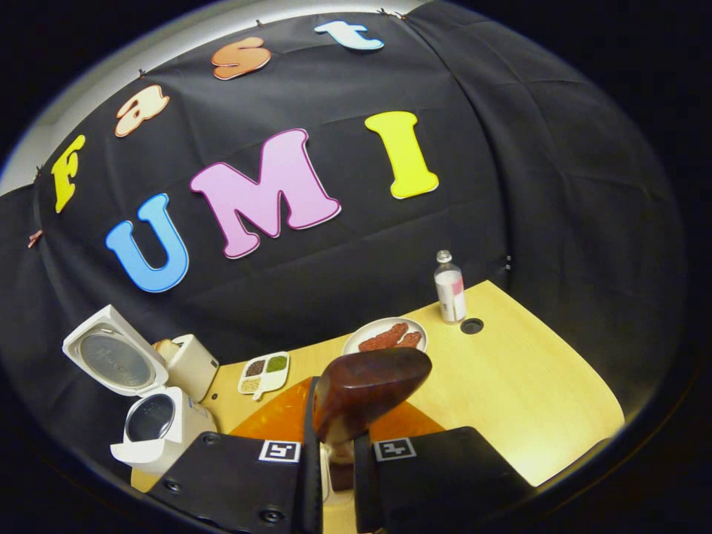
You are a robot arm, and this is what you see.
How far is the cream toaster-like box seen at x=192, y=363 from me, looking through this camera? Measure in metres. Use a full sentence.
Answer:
The camera sees the cream toaster-like box seen at x=192, y=363 at a depth of 0.528 m.
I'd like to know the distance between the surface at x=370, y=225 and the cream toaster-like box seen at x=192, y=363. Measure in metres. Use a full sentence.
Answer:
The real-world distance between the surface at x=370, y=225 and the cream toaster-like box seen at x=192, y=363 is approximately 0.714 m.
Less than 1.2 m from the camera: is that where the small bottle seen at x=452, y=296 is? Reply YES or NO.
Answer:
YES
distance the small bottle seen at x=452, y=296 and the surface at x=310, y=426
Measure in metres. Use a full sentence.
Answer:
The distance of the small bottle seen at x=452, y=296 from the surface at x=310, y=426 is about 0.487 m.
